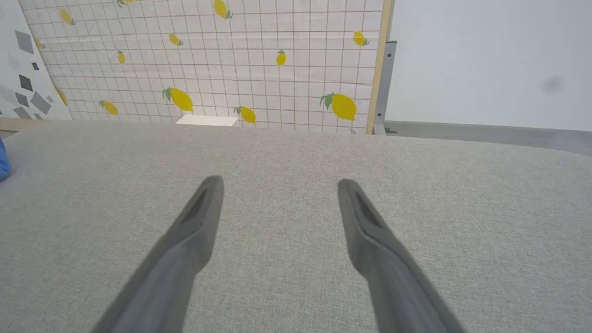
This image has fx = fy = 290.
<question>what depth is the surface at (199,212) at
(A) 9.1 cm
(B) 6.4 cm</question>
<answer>A</answer>
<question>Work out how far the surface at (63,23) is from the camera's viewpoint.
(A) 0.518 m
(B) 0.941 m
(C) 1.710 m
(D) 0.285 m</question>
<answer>B</answer>
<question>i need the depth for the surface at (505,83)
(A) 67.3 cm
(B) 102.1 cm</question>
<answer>B</answer>
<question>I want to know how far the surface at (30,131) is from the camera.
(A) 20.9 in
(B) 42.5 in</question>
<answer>A</answer>
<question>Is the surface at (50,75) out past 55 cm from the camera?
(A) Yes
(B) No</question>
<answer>A</answer>
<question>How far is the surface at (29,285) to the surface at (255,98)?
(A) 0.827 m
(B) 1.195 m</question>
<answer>A</answer>
